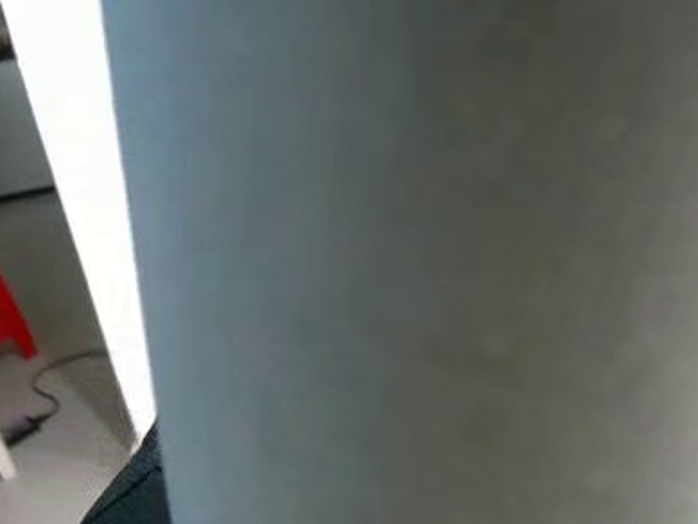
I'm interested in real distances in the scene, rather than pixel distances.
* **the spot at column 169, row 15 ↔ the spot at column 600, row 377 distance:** 40 mm
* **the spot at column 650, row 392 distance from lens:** 51 mm
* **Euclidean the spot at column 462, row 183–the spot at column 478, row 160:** 2 mm
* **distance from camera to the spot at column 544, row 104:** 46 mm
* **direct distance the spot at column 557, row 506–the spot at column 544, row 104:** 29 mm
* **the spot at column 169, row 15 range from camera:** 54 mm
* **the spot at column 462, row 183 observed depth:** 47 mm
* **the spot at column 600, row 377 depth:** 50 mm
